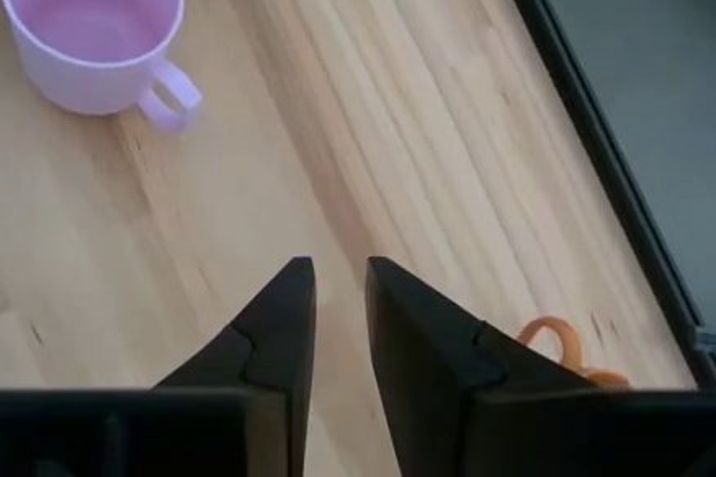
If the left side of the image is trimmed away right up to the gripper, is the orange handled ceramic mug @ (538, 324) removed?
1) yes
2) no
2

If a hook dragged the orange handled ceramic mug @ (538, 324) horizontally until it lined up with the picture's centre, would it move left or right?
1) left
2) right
1

